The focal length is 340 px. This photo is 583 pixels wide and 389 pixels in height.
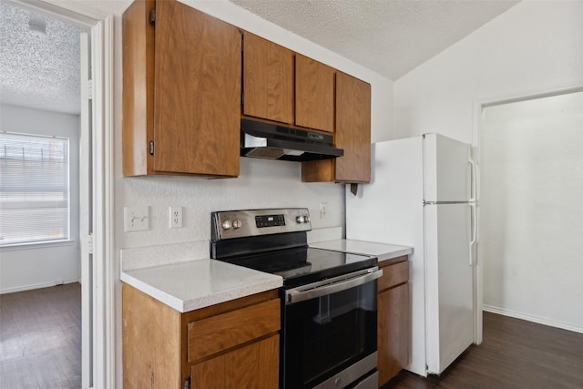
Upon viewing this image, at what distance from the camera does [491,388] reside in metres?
2.17

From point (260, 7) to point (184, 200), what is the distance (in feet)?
4.27

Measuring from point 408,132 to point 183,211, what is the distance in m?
2.38

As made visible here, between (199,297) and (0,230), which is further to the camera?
(0,230)

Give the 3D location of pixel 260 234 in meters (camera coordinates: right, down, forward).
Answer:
(-0.18, 0.24, 2.03)

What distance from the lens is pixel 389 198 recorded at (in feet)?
8.05

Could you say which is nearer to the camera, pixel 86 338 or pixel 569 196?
pixel 86 338

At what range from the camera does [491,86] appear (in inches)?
111

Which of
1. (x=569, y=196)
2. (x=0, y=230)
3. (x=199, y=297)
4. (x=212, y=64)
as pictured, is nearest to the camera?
(x=199, y=297)

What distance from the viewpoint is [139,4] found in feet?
4.66

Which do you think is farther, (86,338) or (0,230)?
(0,230)

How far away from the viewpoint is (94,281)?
161 centimetres

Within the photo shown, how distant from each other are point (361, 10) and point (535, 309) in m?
3.20

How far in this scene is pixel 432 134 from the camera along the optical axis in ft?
7.33

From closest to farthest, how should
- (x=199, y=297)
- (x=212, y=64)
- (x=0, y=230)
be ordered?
1. (x=199, y=297)
2. (x=212, y=64)
3. (x=0, y=230)

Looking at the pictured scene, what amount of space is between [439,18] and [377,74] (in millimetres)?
711

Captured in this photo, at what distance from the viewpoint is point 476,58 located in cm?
290

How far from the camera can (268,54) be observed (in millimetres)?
1820

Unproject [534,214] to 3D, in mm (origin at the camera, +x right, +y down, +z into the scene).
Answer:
(2407, 199, 3359)

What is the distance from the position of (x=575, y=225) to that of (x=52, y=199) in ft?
19.9

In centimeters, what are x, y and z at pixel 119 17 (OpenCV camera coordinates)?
(-82, -84, 161)

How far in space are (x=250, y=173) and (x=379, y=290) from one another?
107 centimetres

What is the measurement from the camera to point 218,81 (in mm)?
1566
